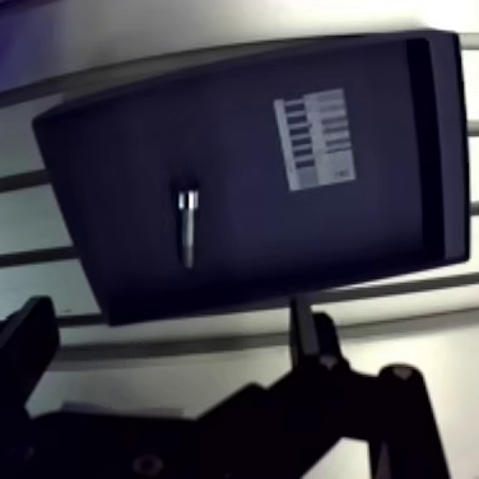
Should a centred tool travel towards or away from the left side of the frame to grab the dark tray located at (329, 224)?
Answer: away from
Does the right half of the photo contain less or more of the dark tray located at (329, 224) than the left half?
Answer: more
